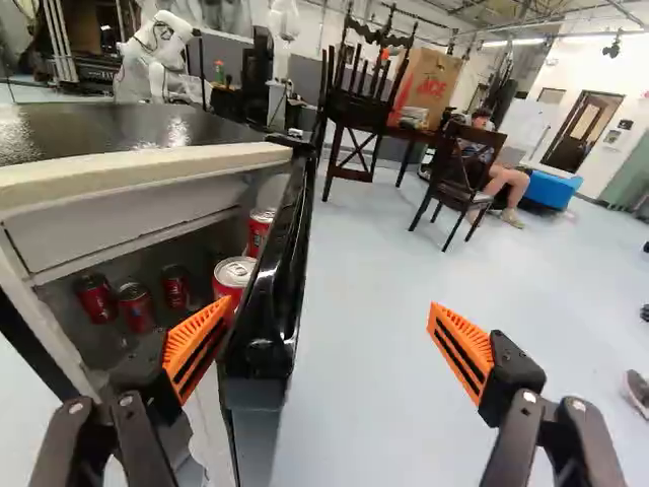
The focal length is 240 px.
Estimate the actual length of the red can at (93, 291).
A: 21.1 cm B: 10.2 cm
-> B
What distance separates the red can at (93, 291) from the camera?
A: 93.4 cm B: 23.2 cm C: 46.5 cm
-> C
Find the real distance, not the image one, between the cardboard box at (431, 75) and the red can at (93, 291).
A: 276.0 cm B: 458.4 cm
-> A
